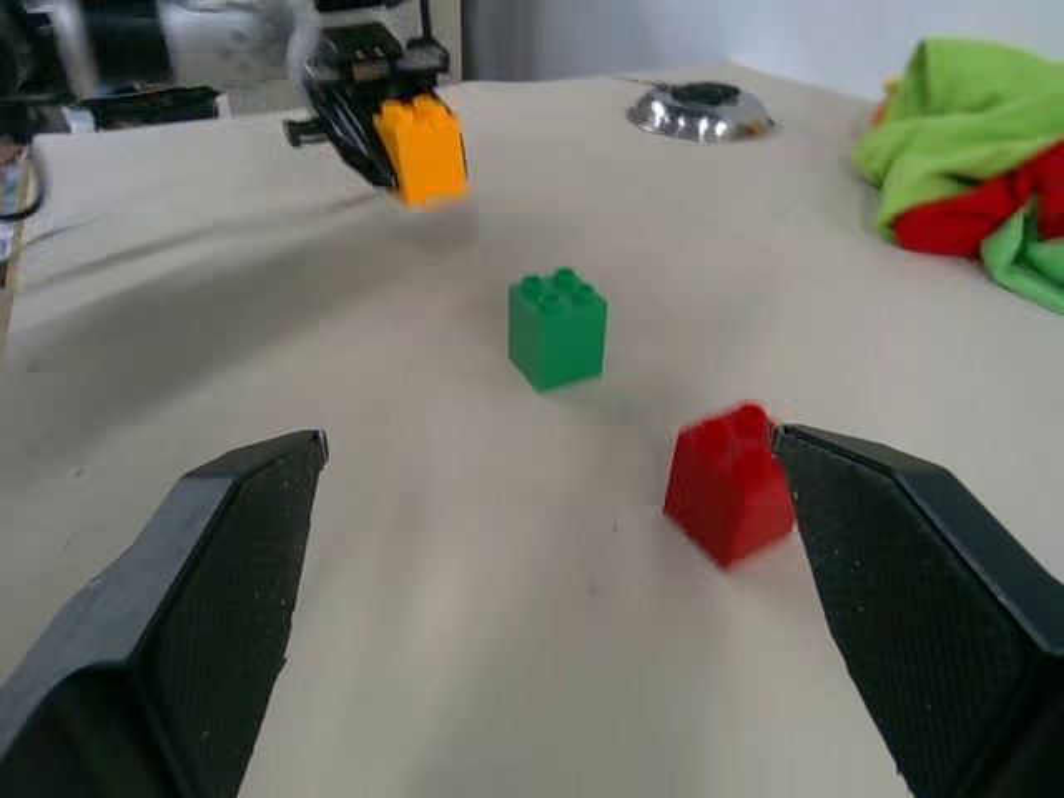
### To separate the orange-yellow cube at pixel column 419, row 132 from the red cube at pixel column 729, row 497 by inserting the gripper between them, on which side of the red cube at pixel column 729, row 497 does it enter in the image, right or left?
left

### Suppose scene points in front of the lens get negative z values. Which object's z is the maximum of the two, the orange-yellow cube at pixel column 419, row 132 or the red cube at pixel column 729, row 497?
the red cube

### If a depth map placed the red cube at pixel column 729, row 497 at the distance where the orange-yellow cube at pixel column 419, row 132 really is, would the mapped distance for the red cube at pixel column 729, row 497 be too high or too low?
too high

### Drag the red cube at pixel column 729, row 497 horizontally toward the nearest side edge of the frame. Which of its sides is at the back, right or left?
left

